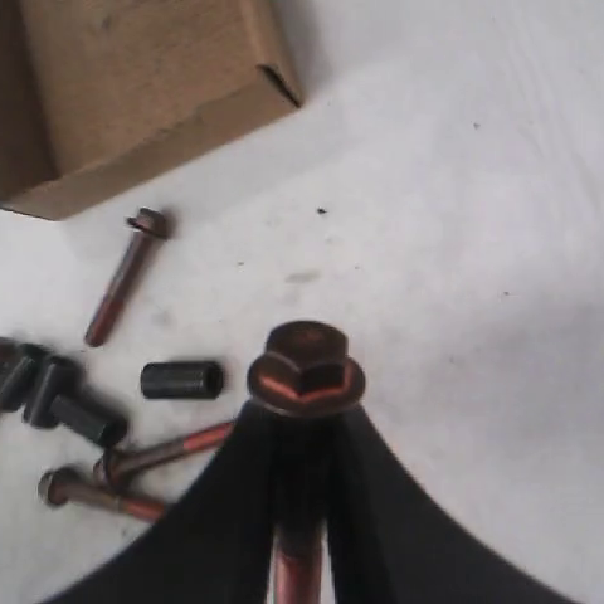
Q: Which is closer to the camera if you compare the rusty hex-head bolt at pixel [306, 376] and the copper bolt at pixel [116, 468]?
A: rusty hex-head bolt
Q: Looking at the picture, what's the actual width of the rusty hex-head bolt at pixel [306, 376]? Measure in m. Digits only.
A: 0.019
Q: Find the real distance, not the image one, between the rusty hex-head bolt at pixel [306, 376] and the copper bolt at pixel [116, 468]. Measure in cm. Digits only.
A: 25.8
